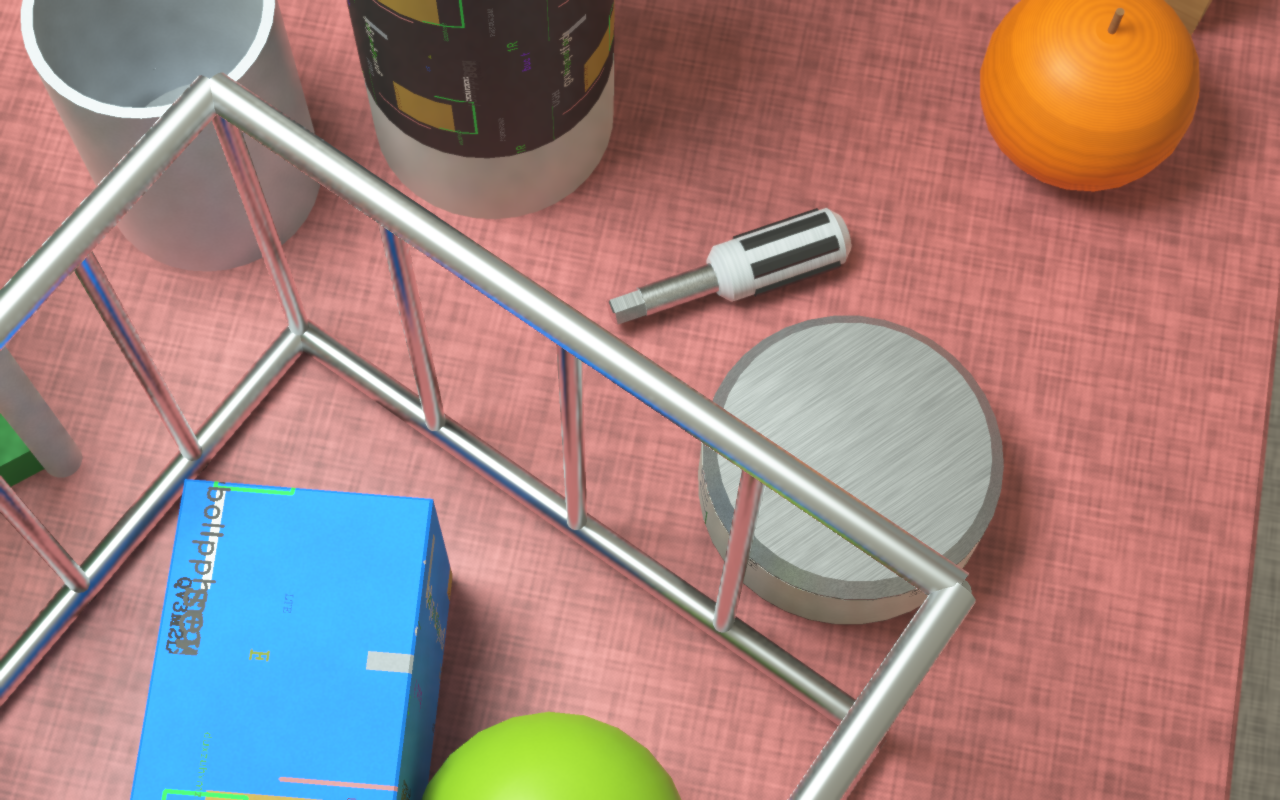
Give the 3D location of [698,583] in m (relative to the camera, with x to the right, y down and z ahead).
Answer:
(0.017, 0.053, 0.579)

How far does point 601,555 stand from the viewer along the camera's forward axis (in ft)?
1.880

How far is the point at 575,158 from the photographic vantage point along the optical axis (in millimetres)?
606

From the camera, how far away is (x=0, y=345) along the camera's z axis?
44.0 cm

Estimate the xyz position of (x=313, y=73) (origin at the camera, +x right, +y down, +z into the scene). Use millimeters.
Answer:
(-105, -105, 638)

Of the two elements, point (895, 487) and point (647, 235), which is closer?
point (895, 487)

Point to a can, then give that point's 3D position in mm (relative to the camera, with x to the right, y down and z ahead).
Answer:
(870, 443), at (65, 12, 558)

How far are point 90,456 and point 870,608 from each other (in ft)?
0.765

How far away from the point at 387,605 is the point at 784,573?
0.369 ft

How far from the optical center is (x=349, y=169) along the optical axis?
17.85 inches

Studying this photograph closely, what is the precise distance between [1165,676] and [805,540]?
115 millimetres

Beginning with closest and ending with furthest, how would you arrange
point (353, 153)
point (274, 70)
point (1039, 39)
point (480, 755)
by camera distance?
1. point (480, 755)
2. point (274, 70)
3. point (1039, 39)
4. point (353, 153)

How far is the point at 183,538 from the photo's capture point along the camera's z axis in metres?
0.507

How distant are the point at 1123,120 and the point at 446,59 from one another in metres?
0.198

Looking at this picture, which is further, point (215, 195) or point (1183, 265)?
point (1183, 265)

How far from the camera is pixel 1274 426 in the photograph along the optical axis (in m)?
1.408

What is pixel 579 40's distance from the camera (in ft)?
1.794

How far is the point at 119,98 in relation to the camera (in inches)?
24.10
